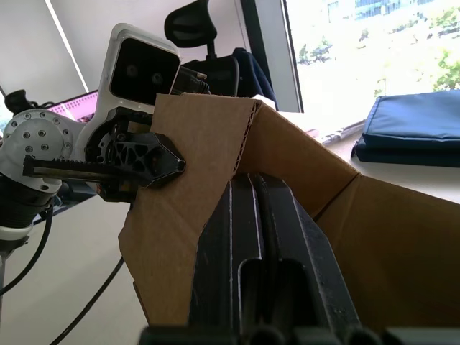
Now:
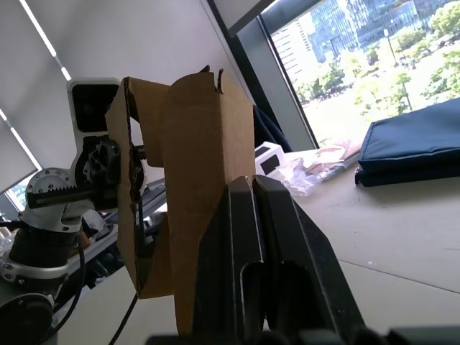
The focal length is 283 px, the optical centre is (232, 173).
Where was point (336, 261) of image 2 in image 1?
on the gripper
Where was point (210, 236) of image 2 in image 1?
on the gripper
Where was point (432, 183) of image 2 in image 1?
[432, 168]
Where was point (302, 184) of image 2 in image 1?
hidden
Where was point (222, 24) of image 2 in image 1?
out of view
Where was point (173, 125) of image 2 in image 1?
moved
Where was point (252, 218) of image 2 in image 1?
on the gripper
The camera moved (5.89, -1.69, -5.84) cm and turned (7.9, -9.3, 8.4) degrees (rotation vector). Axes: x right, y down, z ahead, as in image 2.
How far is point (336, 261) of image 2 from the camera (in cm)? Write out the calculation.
Match in image 1: it moves with the camera, so can't triangulate
Estimated depth: about 6.3 cm
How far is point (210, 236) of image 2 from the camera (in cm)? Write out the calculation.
Match in image 1: it moves with the camera, so can't triangulate
Estimated depth: about 6.9 cm
